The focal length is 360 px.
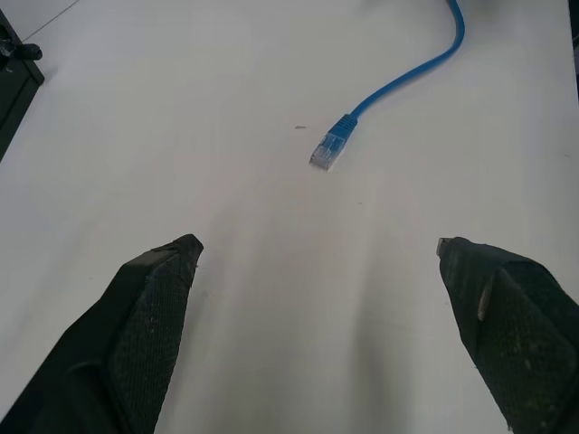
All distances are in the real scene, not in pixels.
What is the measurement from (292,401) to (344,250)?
0.230 ft

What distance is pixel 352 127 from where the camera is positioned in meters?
0.20

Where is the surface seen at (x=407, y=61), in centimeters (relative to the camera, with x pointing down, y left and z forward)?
(-10.8, -8.0, 24.3)

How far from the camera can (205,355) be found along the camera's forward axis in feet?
0.46

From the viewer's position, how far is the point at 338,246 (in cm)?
17.3

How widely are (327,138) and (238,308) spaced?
0.10 m

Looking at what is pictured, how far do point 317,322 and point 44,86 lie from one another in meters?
0.23

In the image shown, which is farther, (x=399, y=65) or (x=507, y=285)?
(x=399, y=65)

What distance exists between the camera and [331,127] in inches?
8.36

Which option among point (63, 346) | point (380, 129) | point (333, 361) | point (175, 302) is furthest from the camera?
point (380, 129)

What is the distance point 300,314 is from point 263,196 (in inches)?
2.53

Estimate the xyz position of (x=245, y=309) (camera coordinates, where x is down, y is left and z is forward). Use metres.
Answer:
(0.039, 0.019, 0.155)

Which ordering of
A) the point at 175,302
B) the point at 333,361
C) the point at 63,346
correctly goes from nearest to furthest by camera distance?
the point at 63,346 → the point at 175,302 → the point at 333,361

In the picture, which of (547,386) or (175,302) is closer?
(547,386)

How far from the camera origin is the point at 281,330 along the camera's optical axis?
0.494 ft

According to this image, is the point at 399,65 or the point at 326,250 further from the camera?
the point at 399,65

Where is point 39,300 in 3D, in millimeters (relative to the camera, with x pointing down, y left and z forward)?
(36, 111, 155)

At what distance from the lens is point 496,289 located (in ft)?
0.24

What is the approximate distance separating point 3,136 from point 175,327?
19.1 centimetres

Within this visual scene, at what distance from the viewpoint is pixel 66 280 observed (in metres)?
0.16

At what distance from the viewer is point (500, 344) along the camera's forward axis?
72 millimetres

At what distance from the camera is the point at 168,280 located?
8.1 centimetres

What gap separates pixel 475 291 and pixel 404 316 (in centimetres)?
7.9
